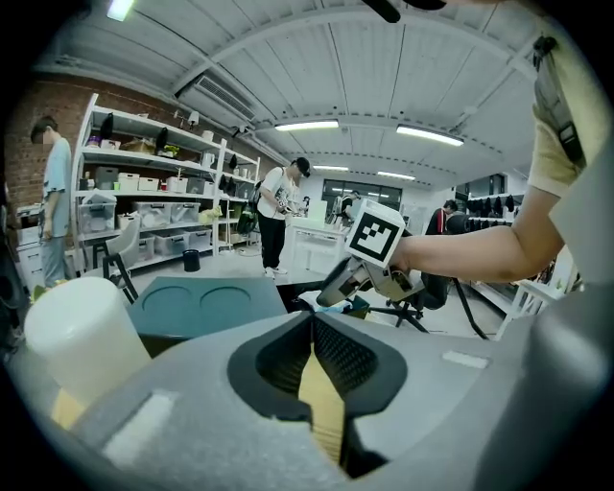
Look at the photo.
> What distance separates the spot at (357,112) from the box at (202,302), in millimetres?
~3299 millimetres
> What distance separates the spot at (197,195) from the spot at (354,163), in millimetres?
~4439 millimetres
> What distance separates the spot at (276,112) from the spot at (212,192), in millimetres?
~2091 millimetres
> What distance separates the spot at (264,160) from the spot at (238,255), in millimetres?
~3012 millimetres
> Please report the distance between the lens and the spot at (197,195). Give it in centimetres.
~179.1 centimetres
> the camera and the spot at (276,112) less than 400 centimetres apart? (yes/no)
yes
